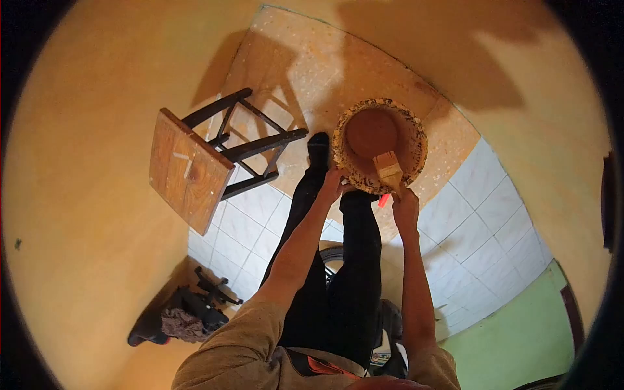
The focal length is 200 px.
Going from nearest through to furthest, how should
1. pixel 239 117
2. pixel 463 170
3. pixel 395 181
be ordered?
pixel 395 181 → pixel 463 170 → pixel 239 117

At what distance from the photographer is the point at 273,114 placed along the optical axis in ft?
2.86

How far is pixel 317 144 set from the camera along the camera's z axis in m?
0.89

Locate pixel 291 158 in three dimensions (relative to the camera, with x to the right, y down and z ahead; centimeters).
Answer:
(-9.8, -22.1, 98.2)

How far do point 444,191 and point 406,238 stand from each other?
0.61 meters

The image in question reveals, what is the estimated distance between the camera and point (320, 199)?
50.8 cm

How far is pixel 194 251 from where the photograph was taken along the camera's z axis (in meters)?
1.69

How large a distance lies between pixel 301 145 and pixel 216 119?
52.4 centimetres

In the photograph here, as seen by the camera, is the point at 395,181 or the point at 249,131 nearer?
the point at 395,181

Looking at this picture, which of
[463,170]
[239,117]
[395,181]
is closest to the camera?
[395,181]

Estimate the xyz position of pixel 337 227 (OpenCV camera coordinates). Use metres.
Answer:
(0.140, 0.138, 1.079)

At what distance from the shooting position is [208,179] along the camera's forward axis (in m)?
0.45

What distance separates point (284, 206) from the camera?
112.1 cm

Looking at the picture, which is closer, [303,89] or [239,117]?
[303,89]

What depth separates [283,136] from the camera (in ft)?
2.31

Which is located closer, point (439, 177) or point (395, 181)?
point (395, 181)

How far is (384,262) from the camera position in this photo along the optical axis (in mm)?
1041

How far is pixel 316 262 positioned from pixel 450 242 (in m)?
0.89

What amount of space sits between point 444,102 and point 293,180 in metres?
0.83

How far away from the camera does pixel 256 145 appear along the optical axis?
0.63 metres

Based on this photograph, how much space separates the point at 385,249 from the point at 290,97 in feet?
3.02

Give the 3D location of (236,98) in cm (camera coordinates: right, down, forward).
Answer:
(-31.5, -43.7, 72.2)

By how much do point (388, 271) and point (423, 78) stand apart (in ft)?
3.27
